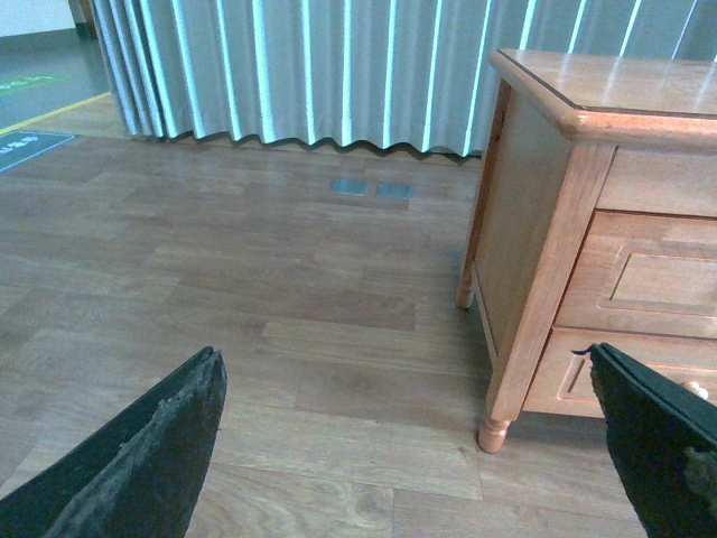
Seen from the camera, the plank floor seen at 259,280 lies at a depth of 1.038 m.
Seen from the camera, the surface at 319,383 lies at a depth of 0.788 m.
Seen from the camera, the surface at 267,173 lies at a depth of 1.586 m.
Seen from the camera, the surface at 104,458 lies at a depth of 0.064 m.
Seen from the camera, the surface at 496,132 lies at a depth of 0.733 m.
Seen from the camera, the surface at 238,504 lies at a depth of 0.599 m.
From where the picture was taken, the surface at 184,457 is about 0.080 m away.
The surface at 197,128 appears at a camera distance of 1.792 m.
